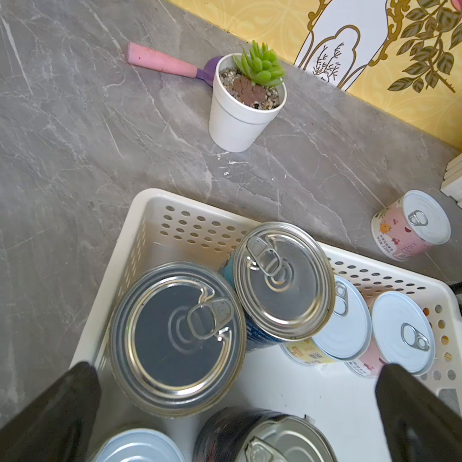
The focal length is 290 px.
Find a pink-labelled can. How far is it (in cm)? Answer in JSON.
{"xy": [410, 227], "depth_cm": 37.4}
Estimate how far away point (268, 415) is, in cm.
18.6
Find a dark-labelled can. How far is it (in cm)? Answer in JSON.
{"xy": [261, 446], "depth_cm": 17.1}
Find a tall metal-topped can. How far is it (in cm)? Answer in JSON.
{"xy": [278, 272], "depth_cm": 22.3}
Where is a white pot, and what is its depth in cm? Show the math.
Position in the image: (237, 123)
Opposite edges: (212, 93), (267, 124)
Span in pixels = √((267 − 212)² + (124 − 93)²) = 63 px
Real span ≈ 7.4 cm
Distance from the camera = focal length × real span ÷ span in pixels = 290 × 7.4 ÷ 63 = 34.1 cm
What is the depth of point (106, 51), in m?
0.421
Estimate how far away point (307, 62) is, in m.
0.580
